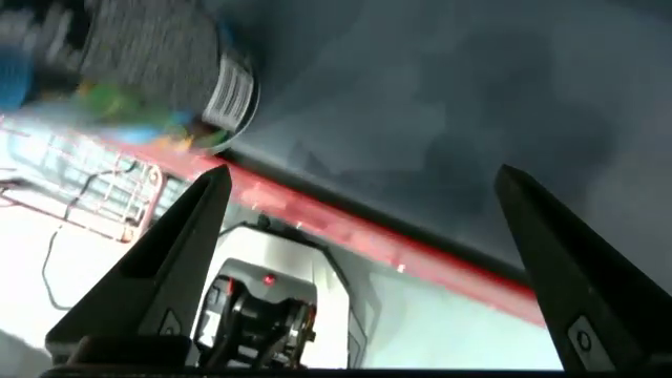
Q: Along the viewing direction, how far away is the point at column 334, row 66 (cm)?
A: 17.9 cm from the camera.
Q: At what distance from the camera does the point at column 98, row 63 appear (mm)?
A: Looks like 96 mm.
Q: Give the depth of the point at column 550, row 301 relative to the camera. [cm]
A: Depth: 9.4 cm.
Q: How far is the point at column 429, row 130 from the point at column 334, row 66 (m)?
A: approx 0.059 m
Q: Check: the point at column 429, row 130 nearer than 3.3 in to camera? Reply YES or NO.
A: NO
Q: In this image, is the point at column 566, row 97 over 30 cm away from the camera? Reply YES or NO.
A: NO
